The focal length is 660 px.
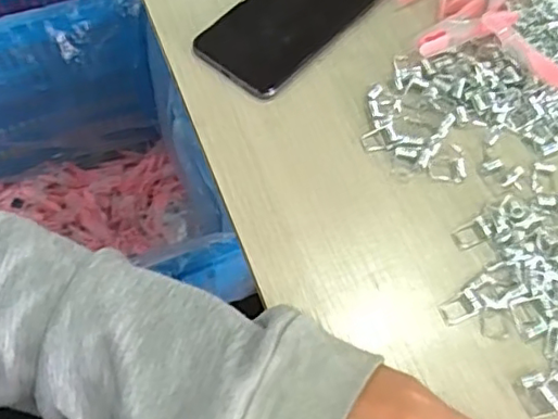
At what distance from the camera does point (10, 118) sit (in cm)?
113.2

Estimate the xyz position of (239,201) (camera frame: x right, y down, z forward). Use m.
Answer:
(-0.025, -0.005, 0.418)

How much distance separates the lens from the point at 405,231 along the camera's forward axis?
0.411 m

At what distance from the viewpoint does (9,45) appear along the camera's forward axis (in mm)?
969

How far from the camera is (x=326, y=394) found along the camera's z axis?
303mm

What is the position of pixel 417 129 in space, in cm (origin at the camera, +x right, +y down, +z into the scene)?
(9.4, -5.4, 44.6)

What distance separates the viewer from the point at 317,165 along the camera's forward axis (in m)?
0.428

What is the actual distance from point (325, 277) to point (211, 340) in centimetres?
10.1

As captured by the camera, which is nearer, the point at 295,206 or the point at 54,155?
the point at 295,206

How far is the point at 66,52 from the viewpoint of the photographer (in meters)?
1.008

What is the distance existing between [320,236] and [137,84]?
833mm

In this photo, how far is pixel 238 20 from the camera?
494mm

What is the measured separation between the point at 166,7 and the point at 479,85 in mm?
239

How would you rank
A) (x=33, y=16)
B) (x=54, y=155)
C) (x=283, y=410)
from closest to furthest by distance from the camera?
1. (x=283, y=410)
2. (x=33, y=16)
3. (x=54, y=155)

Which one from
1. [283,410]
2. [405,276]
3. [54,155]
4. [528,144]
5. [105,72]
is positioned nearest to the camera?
[283,410]

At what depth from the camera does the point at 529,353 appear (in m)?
0.374

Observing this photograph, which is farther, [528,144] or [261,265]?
[528,144]

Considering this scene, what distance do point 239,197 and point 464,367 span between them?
0.546ft

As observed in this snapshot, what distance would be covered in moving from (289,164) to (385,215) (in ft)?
0.230

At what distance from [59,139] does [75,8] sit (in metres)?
0.290

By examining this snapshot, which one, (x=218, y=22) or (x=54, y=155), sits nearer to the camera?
(x=218, y=22)

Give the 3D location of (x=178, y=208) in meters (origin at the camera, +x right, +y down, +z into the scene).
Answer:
(-0.183, -0.001, 1.199)

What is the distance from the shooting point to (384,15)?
0.504 metres
